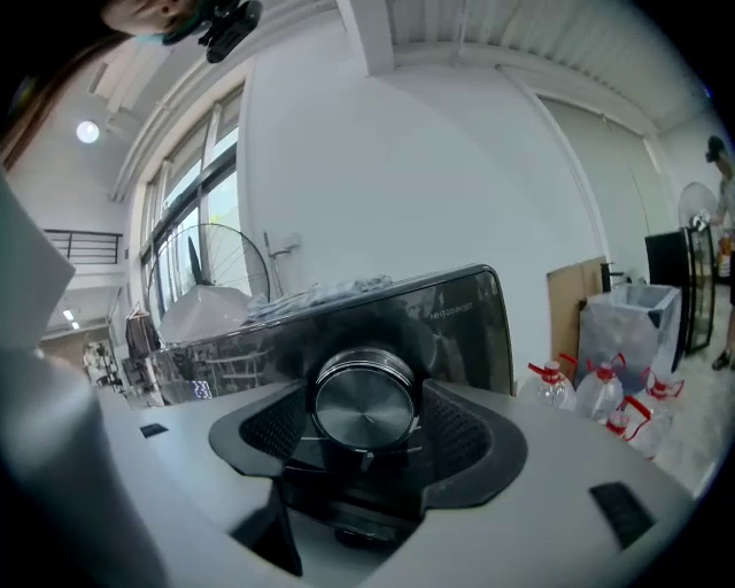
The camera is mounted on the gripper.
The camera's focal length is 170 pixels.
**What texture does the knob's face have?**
It has a shiny, brushed-metal finish.

**Is the round brushed-metal dial @ 363,402 or the spot at pixel 283,194 the nearer one?**
the round brushed-metal dial @ 363,402

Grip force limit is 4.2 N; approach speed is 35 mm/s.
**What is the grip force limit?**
4.2 N

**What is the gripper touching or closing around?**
Its jaws are on either side of a round metal knob on a glossy black panel.

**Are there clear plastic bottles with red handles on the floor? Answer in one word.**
Yes

